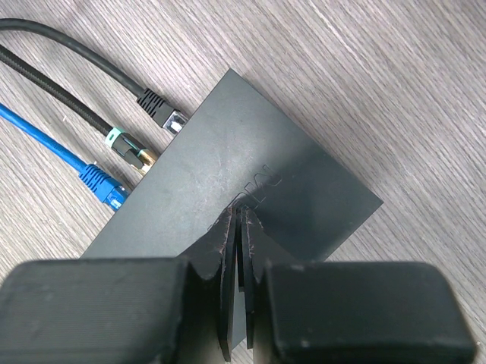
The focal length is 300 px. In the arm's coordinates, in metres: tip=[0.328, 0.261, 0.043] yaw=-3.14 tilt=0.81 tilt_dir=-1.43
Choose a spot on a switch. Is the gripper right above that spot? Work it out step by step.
Switch: at (228, 189)
Spot straight below the gripper: (238, 217)
Gap right in the picture ≈ -0.006 m
Gap up in the picture ≈ 0.014 m
Picture right, in the arm's axes = (cos(yaw), sin(yaw)) = (cos(-3.14), sin(-3.14)) = (-1.000, -0.002)
Picture up, in the arm's axes = (-sin(yaw), cos(yaw)) = (0.002, -1.000)
Move = gap right × picture right + gap up × picture up = -0.006 × (-1.000, -0.002) + 0.014 × (0.002, -1.000) = (0.006, -0.014) m
Goal = tip + move = (0.328, 0.261) + (0.006, -0.014) = (0.334, 0.247) m
Length of the move = √(0.006² + (-0.014)²) = 0.015 m
Lined up (within 0.02 m)? 0.015 < 0.02, so yes
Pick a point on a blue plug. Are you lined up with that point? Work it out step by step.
Blue plug: at (102, 186)
Spot straight below the gripper: (238, 217)
Gap right in the picture ≈ -0.082 m
Gap up in the picture ≈ 0.013 m
Picture right, in the arm's axes = (cos(yaw), sin(yaw)) = (cos(-3.14), sin(-3.14)) = (-1.000, -0.002)
Picture up, in the arm's axes = (-sin(yaw), cos(yaw)) = (0.002, -1.000)
Move = gap right × picture right + gap up × picture up = -0.082 × (-1.000, -0.002) + 0.013 × (0.002, -1.000) = (0.082, -0.013) m
Goal = tip + move = (0.328, 0.261) + (0.082, -0.013) = (0.410, 0.248) m
Length of the move = √(0.082² + (-0.013)²) = 0.083 m
Lined up (within 0.02 m)? 0.083 ≥ 0.02, so no
